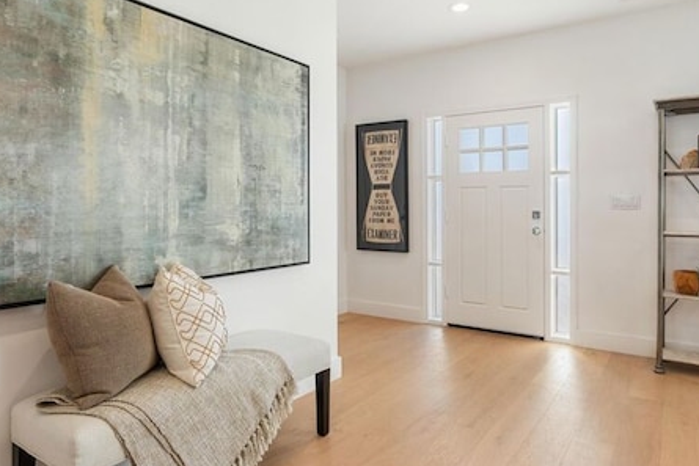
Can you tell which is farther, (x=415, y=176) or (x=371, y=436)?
(x=415, y=176)

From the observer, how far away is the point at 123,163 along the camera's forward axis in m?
2.01

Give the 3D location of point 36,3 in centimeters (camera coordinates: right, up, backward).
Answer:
(-109, 80, -173)

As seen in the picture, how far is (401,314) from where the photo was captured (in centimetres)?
494

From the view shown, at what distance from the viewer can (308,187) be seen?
119 inches

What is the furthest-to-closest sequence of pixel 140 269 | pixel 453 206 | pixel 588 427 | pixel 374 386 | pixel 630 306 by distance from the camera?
pixel 453 206, pixel 630 306, pixel 374 386, pixel 588 427, pixel 140 269

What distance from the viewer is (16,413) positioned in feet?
5.61

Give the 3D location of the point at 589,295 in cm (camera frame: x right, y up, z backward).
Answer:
(193, -50, -389)

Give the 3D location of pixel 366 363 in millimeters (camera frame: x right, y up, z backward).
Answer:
(130, -932, -3576)

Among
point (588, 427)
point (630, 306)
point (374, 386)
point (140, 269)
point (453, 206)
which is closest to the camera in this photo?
point (140, 269)

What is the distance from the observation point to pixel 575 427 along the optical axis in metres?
2.51

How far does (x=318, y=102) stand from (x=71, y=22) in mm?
1521

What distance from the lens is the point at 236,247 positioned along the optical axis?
2531 millimetres

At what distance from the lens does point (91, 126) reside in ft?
6.24

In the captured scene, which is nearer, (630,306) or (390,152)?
(630,306)

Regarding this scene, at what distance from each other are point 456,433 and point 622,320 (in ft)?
6.78

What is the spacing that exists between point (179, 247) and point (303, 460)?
1105mm

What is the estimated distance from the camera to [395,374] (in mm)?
3338

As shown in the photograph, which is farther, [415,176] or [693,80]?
[415,176]

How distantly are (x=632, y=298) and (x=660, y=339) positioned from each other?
1.51ft

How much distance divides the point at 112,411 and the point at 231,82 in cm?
158

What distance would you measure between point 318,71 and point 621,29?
2.43 m

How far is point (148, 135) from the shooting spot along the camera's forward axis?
2.10 m
